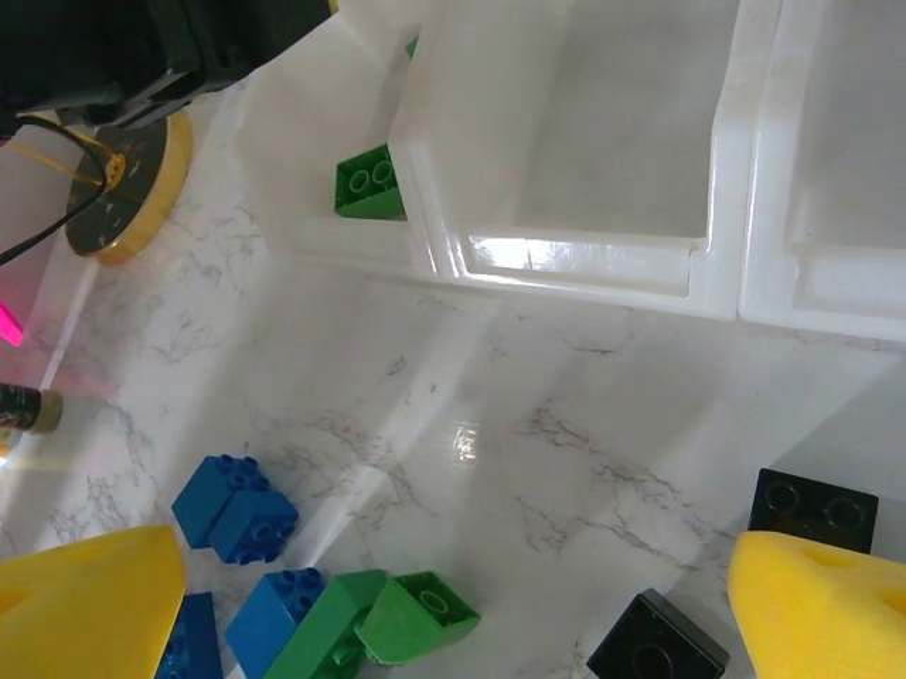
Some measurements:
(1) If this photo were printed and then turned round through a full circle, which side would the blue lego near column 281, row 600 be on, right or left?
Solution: Left.
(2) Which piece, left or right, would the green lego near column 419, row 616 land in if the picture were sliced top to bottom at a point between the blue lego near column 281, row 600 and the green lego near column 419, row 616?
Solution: Right.
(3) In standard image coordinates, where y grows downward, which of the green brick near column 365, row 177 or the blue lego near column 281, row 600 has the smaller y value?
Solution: The green brick.
